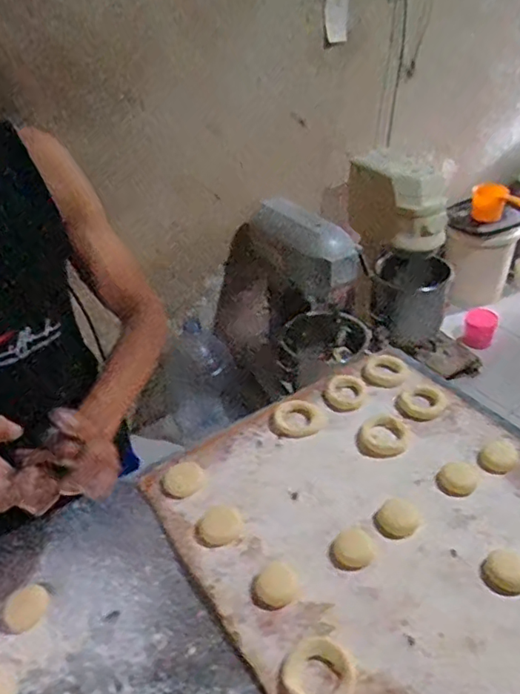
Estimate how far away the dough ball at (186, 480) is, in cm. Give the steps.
Edges: (161, 479), (205, 479)
True span ~ 5.5 cm
Span in the image = 205 - 161 = 44 px
Focal length ~ 550 px
Depth = focal length * true span / span in the image = 550 * 5.5 / 44 = 68.8 cm
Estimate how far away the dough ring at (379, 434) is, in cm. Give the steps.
Edges: (356, 437), (409, 436)
True span ~ 6.8 cm
Span in the image = sqrt((409 - 356)**2 + (437 - 436)**2) = 53 px
Depth = focal length * true span / span in the image = 550 * 6.8 / 53 = 70.6 cm
